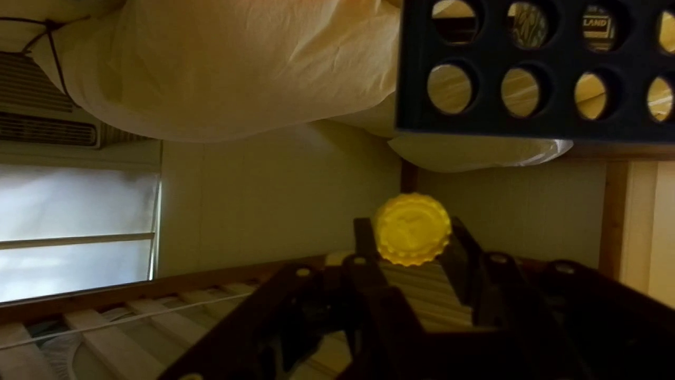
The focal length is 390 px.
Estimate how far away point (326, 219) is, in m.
1.72
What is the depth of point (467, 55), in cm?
17.9
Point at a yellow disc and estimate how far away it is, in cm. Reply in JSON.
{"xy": [413, 231], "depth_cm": 15.3}
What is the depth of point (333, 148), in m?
1.73
